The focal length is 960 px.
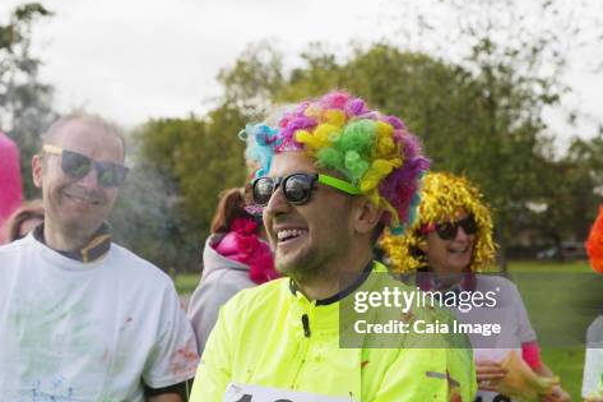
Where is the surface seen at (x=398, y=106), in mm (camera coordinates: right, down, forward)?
(1782, -1736, 17881)

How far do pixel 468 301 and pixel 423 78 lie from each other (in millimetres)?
13205

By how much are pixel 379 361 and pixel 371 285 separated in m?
0.27

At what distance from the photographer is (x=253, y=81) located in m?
40.2

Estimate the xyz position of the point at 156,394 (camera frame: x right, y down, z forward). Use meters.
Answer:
(-0.54, 0.72, 3.55)

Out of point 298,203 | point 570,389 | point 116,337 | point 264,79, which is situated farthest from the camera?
point 264,79

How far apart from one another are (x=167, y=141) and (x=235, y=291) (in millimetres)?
35368

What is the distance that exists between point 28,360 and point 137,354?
387 mm

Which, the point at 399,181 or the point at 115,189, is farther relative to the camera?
the point at 115,189

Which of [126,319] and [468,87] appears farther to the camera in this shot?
[468,87]

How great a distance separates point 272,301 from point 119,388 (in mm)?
893

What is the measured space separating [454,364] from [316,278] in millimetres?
472

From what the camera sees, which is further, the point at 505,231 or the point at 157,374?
the point at 505,231

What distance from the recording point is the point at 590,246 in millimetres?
4982

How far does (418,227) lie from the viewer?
189 inches

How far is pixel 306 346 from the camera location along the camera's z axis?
2.71m

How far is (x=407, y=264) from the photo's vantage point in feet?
15.9

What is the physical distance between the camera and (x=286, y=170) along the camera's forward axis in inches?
112

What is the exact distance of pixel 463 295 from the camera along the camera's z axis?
14.8ft

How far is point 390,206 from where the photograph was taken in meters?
2.93

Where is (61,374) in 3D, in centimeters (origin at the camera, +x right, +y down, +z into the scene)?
(-86, 62, 343)

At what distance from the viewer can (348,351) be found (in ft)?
8.71

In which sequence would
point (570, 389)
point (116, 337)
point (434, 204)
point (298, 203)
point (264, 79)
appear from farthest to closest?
point (264, 79) → point (570, 389) → point (434, 204) → point (116, 337) → point (298, 203)
